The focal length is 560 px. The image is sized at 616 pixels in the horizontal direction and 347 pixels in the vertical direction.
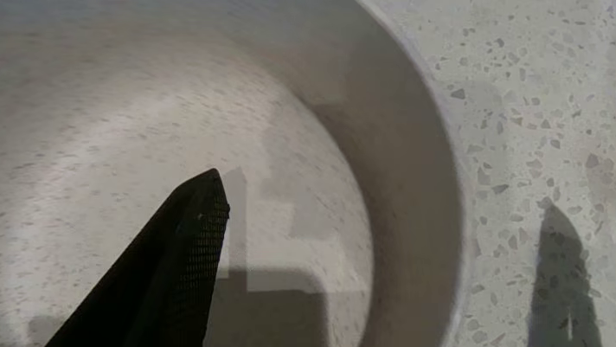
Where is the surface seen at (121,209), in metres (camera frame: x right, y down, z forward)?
(-0.052, 0.011, 0.169)

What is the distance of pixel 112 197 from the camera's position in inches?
6.68

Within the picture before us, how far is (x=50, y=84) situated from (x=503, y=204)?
0.442 feet

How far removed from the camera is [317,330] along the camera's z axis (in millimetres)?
152

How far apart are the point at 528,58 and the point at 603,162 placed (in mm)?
46

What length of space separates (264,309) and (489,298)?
2.56 inches

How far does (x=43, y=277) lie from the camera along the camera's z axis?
0.523ft

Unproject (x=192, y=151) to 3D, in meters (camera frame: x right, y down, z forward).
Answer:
(-0.034, -0.006, 0.173)

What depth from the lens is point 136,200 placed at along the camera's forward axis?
0.169m

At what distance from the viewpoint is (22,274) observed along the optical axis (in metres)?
0.159

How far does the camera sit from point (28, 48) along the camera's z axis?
0.522ft

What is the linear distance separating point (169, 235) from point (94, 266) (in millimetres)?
71

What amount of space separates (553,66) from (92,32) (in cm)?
14.6

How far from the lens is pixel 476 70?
7.57 inches

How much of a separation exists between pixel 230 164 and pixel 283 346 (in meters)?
0.055

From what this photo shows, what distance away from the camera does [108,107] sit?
174 mm

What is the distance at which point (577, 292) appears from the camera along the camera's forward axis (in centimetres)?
15.8

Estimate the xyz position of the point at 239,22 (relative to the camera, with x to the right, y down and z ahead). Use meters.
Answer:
(-0.018, -0.041, 0.162)
